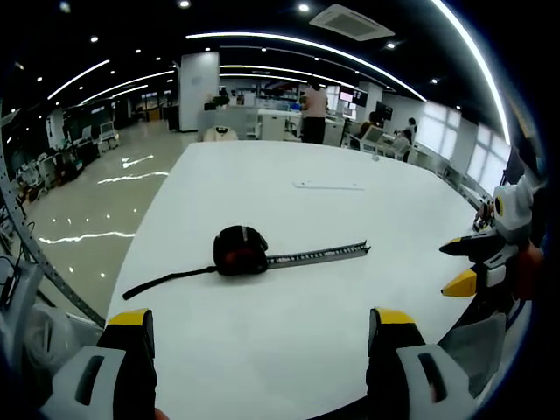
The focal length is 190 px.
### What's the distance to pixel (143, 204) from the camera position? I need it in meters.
It's roughly 1.93 m from the lens.

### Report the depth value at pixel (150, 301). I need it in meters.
Roughly 0.25 m.

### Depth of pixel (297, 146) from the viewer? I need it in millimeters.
About 1017 mm from the camera.

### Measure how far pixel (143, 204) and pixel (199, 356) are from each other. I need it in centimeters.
I get 228 cm.

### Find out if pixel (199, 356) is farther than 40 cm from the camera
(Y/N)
N

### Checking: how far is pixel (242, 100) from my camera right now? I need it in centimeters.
Looks like 486 cm.

